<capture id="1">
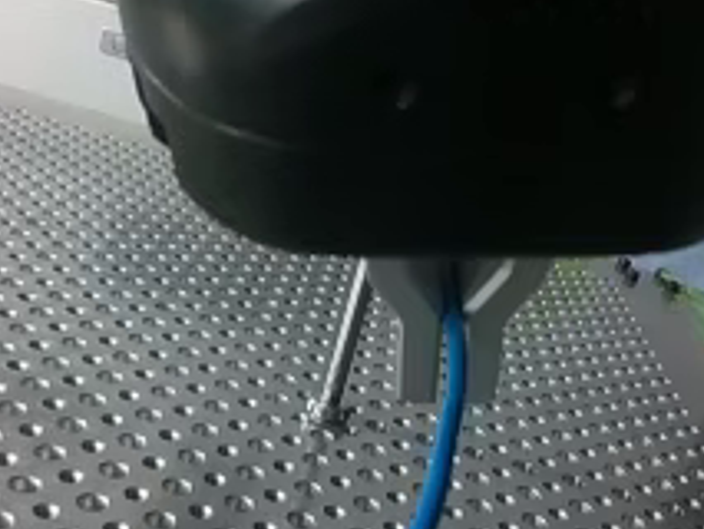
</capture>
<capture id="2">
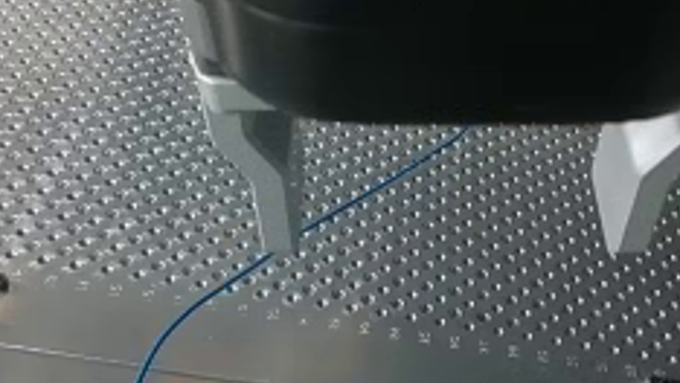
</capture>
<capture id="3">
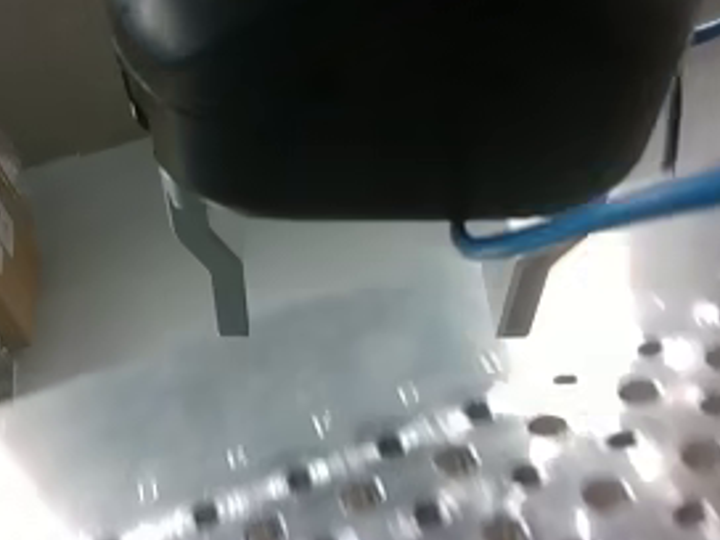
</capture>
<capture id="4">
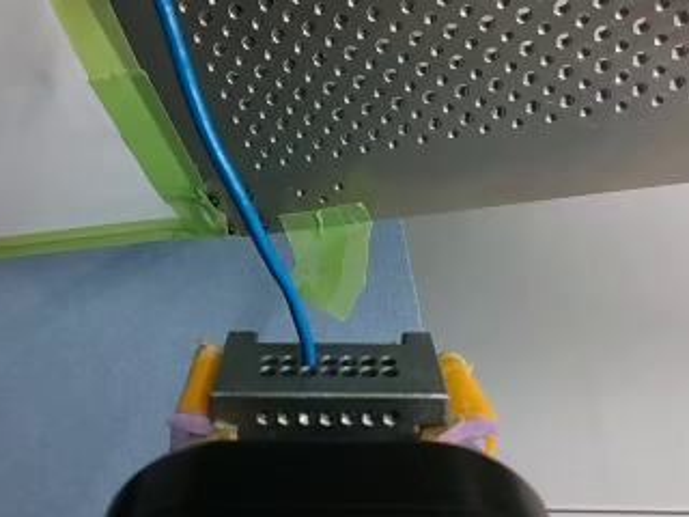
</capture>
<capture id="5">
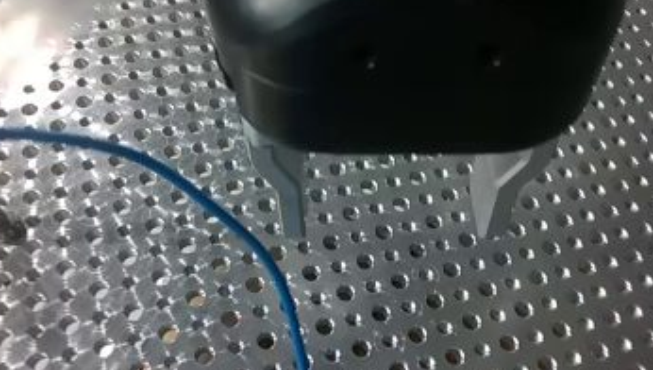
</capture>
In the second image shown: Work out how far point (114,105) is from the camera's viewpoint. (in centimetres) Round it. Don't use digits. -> seventy centimetres
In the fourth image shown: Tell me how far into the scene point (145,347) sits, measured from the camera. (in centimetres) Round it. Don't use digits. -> seventy centimetres
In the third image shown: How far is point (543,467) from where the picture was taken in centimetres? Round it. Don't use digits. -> fifteen centimetres
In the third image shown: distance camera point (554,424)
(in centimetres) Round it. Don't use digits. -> sixteen centimetres
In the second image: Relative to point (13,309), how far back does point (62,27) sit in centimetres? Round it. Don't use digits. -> twenty-two centimetres
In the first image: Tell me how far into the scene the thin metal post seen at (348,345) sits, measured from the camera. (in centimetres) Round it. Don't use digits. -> thirty-seven centimetres
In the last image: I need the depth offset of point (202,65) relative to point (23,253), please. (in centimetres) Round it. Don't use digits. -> six centimetres
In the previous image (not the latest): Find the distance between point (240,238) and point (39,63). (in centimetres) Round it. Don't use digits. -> twenty-six centimetres
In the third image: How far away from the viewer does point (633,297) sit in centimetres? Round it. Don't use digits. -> nineteen centimetres
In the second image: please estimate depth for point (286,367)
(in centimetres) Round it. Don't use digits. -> fifty-four centimetres
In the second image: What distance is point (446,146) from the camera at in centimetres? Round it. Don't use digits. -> seventy-two centimetres
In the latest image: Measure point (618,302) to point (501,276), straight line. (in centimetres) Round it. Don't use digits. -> six centimetres
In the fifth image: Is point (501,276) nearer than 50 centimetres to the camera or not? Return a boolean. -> true
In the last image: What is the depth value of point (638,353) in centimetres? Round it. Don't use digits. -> twenty-seven centimetres
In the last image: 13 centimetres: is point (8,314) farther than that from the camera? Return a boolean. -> true
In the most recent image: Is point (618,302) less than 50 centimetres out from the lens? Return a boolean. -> true
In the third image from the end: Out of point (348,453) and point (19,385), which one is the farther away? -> point (19,385)
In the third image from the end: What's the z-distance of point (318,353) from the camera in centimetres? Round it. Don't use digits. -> nineteen centimetres
